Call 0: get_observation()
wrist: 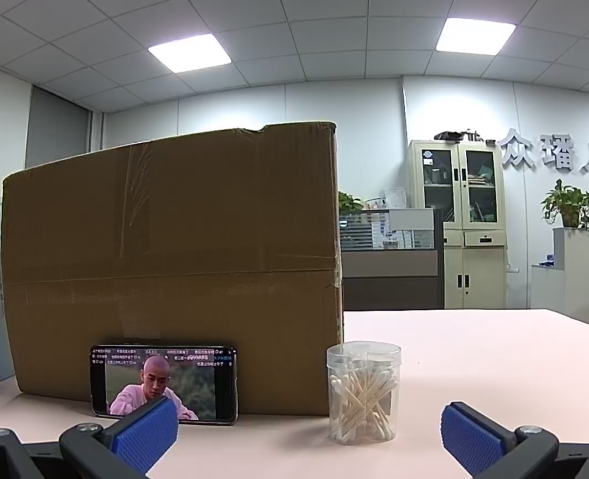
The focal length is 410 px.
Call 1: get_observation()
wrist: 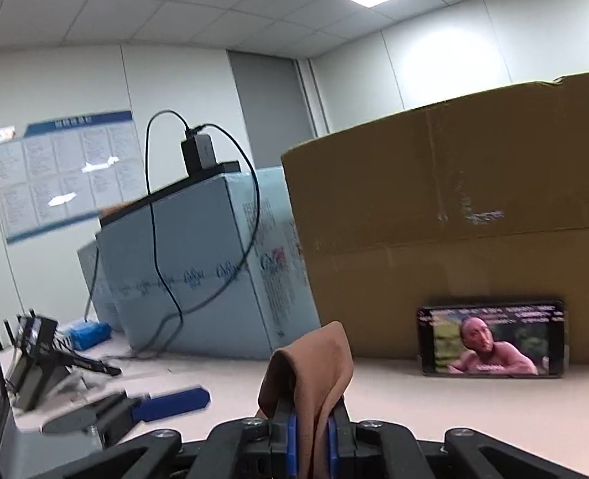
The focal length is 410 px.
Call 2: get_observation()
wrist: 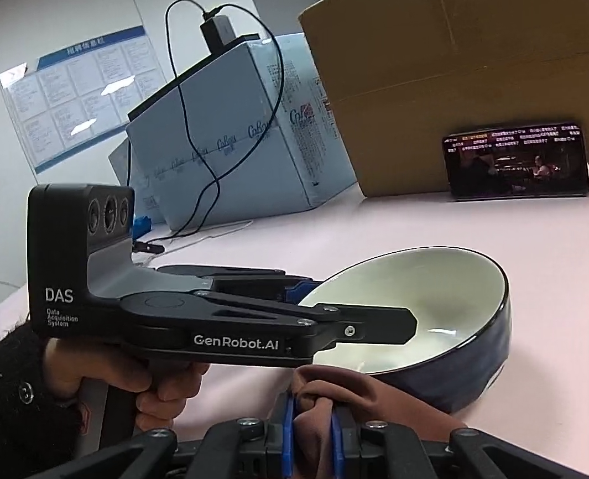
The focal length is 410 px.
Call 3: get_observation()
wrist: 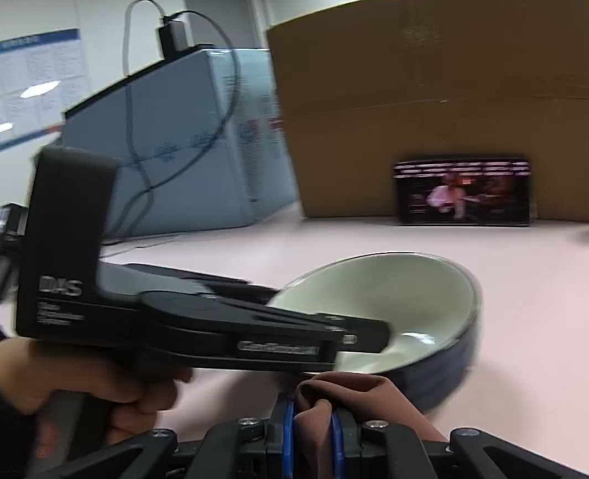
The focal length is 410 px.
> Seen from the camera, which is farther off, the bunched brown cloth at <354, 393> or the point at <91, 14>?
point at <91, 14>
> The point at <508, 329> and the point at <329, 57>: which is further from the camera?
point at <329, 57>
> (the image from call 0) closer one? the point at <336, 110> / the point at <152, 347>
point at <152, 347>
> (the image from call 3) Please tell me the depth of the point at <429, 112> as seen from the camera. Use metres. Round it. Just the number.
0.5
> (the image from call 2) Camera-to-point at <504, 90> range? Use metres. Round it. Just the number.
0.4
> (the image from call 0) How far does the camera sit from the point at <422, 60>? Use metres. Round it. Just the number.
3.6
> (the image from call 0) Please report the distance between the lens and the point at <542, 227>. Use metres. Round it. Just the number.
3.6
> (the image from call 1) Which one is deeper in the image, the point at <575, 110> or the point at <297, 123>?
point at <297, 123>
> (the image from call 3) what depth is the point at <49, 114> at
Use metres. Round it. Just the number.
2.5
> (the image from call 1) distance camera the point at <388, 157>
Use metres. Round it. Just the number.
0.4
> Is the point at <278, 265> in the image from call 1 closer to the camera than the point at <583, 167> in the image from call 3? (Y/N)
N
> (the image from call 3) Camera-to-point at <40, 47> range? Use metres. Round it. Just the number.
2.4
